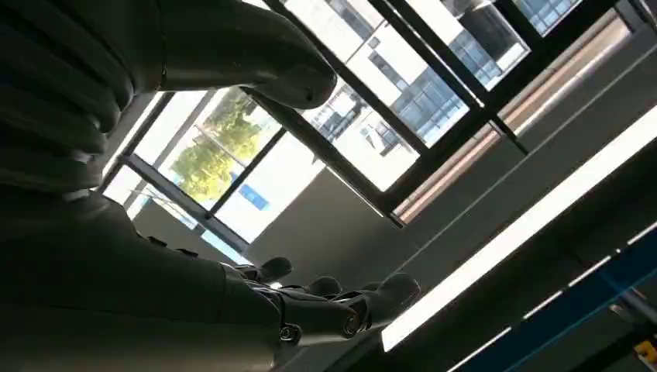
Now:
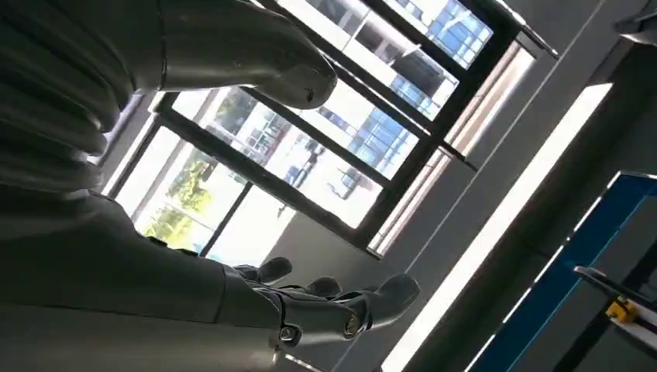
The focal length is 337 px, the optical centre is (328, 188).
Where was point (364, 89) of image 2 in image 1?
[421, 45]
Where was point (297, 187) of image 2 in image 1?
[335, 137]
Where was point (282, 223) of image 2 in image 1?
[313, 172]
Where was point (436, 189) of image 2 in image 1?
[478, 166]
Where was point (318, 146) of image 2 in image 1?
[362, 98]
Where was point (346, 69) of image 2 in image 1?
[405, 20]
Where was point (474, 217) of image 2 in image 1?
[512, 202]
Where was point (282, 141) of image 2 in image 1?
hidden
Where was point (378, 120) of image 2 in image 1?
[432, 78]
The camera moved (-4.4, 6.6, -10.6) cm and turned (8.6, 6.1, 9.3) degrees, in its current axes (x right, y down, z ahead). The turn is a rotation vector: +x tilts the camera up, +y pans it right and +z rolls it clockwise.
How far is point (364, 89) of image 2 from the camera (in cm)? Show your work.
Same point in image 1: (421, 45)
Lens distortion: small
With the camera's turn undone = (421, 45) rotated by (-8.6, -6.1, -9.3) degrees = (361, 94)
Disparity in y = 94 - 89 = 5 px, too small to triangulate
Estimated depth ≈ 331.4 cm
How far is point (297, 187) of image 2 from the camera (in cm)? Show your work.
Same point in image 1: (335, 137)
Lens distortion: small
With the camera's turn undone = (335, 137) rotated by (-8.6, -6.1, -9.3) degrees = (295, 190)
Disparity in y = 190 - 187 = 3 px, too small to triangulate
Estimated depth ≈ 341.4 cm
